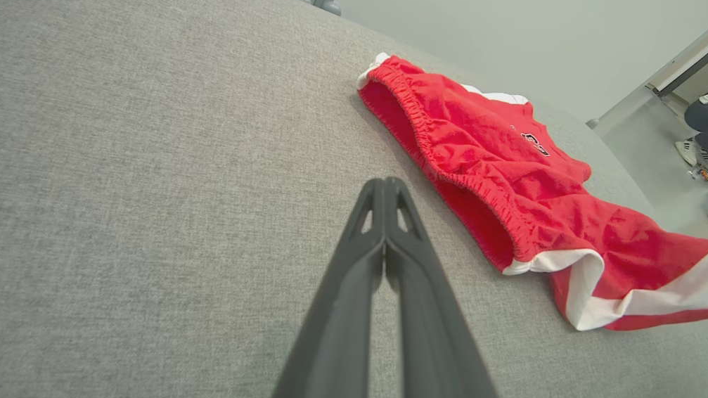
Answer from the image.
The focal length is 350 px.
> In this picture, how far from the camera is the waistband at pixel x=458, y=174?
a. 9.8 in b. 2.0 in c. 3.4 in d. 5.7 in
a. 9.8 in
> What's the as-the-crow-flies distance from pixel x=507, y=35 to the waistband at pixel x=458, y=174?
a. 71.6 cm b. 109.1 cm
a. 71.6 cm
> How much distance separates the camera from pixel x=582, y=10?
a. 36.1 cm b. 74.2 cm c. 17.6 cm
b. 74.2 cm
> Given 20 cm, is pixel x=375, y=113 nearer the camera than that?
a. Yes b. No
b. No
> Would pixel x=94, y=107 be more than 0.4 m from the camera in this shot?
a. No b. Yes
a. No
